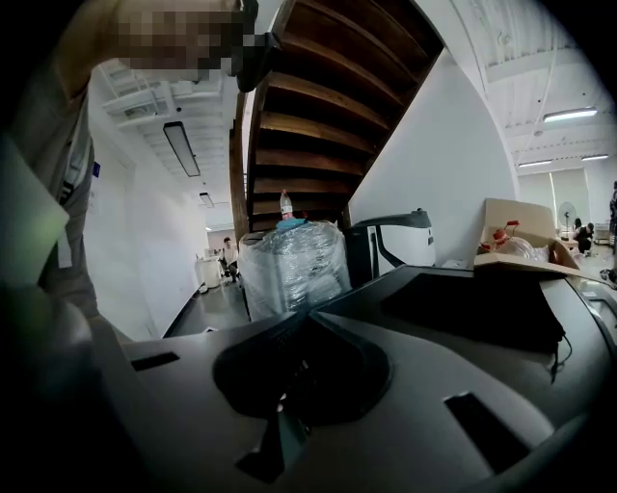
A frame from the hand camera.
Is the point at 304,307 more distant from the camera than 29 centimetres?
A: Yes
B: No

A

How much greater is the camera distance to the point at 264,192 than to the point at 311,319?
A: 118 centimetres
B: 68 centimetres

A

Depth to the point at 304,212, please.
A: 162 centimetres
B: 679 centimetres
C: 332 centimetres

A

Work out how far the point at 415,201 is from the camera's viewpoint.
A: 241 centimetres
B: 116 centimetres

B

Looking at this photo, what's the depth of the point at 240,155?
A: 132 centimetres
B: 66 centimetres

A

